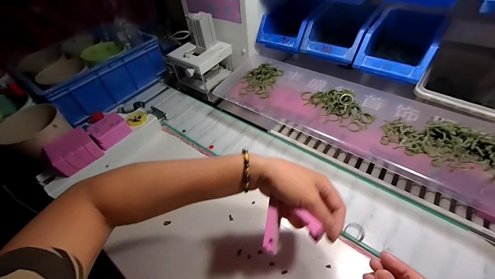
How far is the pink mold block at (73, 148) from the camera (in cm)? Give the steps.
Edge pixels: (51, 164), (92, 139)
Actual size ≈ 9.7 cm
Size in pixels = sqrt((92 - 51)^2 + (164 - 139)^2) = 48 px
Focal length ≈ 220 px
Distance from the camera = focal length * actual size / size in pixels = 220 * 9.7 / 48 = 44.5 cm
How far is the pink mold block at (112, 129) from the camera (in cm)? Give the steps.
Edge pixels: (94, 140), (125, 119)
Actual size ≈ 8.2 cm
Size in pixels = sqrt((125 - 94)^2 + (140 - 119)^2) = 37 px
Distance from the camera = focal length * actual size / size in pixels = 220 * 8.2 / 37 = 48.8 cm
